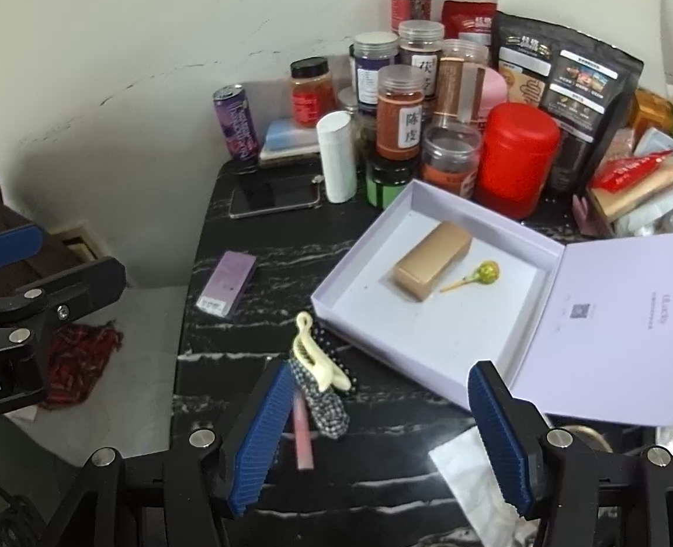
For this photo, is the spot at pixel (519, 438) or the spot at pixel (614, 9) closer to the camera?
The spot at pixel (519, 438)
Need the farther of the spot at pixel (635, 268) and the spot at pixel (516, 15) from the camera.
The spot at pixel (516, 15)
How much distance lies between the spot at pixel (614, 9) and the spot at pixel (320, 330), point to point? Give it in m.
0.687 m
